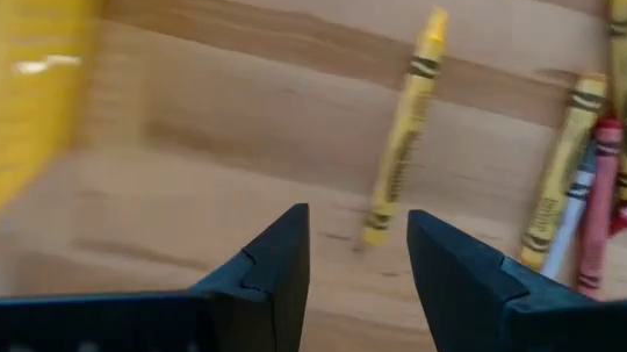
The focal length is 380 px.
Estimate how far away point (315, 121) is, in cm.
14.4
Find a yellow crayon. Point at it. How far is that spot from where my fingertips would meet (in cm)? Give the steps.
Where the fingertips would meet: at (369, 222), depth ≈ 10.9 cm
Yellow crayon: at (408, 128), depth ≈ 14.7 cm
Ahead = object depth − fingertip depth = 14.7 − 10.9 = 3.8 cm
Right of the fingertips ≈ 1.9 cm
Down from the fingertips ≈ -3.0 cm
Distance = √(ahead² + right² + down²) = √(3.8² + 1.9² + (-3.0)²) = 5.2 cm
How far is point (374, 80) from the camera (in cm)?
14.2
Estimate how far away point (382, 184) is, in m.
0.152
